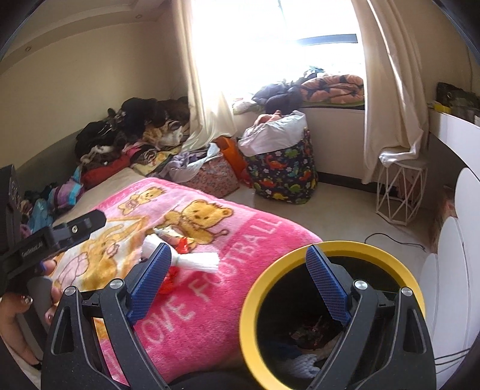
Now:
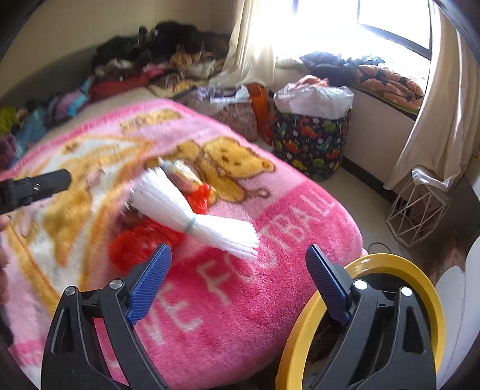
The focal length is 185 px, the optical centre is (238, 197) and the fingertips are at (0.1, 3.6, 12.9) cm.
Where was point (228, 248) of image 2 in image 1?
[202, 269]
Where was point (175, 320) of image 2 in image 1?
[178, 315]
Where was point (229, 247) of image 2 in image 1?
[202, 268]
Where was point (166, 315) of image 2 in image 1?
[173, 313]
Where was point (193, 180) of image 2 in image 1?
[176, 236]
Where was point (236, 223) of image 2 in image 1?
[206, 254]
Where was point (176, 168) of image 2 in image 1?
[165, 232]
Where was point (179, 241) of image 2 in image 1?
[175, 272]
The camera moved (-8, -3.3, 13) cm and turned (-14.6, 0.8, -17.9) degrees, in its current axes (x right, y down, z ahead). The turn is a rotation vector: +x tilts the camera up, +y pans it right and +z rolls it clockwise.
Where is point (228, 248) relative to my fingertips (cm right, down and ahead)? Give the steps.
In image 1: (202, 269)
Lens distortion: too large to triangulate
Depth by eye ≈ 18.0 cm
Right of the camera ≈ -1.1 cm
Down from the camera ≈ 5.2 cm
Offset = (right, down, depth) − fingertips = (-1.1, 5.2, 18.0) − (0.1, 3.6, 12.9) = (-1.2, 1.6, 5.1) cm
Between the fingers? no
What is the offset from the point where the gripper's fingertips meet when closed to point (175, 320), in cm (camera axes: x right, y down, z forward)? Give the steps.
In image 1: (178, 315)
Lens distortion: noticeable, but triangulation still works here
Corrected for the turn = (178, 315) rotated by (14.6, -0.8, 17.9) degrees = (158, 237)
Shift in y = 237 − 320 = -83 px
Pixels from centre = 237 − 197 = 40 px
Depth = (focal length × move down − pixels from centre × move ahead) ÷ shift = (185 × (-3.3) − 40 × 13) ÷ (-83) = (-610.5 − 520) ÷ (-83) = -1130.5 ÷ (-83) = 13.6 cm
Right of the camera ≈ -5.9 cm
Down from the camera ≈ 11.5 cm
Offset = (right, down, depth) − fingertips = (-5.9, 11.5, 13.6) − (0.1, 3.6, 12.9) = (-6.0, 7.9, 0.7) cm
Between the fingers? no
